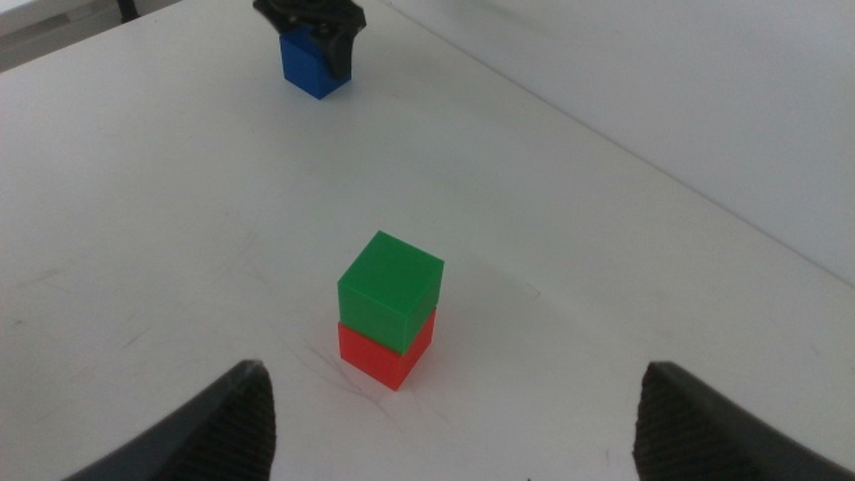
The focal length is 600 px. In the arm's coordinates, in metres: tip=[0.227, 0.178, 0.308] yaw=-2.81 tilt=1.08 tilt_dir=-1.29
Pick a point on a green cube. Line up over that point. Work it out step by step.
Green cube: pixel (390, 281)
Where the gripper would land: below the image
Error right in the image ~ -0.013 m
Error up in the image ~ 0.178 m
Image right, in the arm's axes = (cos(yaw), sin(yaw)) = (cos(-2.81), sin(-2.81)) = (-0.946, -0.326)
Image up, in the arm's axes = (-sin(yaw), cos(yaw)) = (0.326, -0.946)
Move = error right * image right + error up * image up = -0.013 * (-0.946, -0.326) + 0.178 * (0.326, -0.946) = (0.070, -0.164) m
Target = tip + move = (0.227, 0.178) + (0.070, -0.164) = (0.297, 0.014) m
Distance to move = sqrt(0.070**2 + (-0.164)**2) = 0.178 m
Lined up to begin with (within 0.02 m)? 0.178 >= 0.02, so no
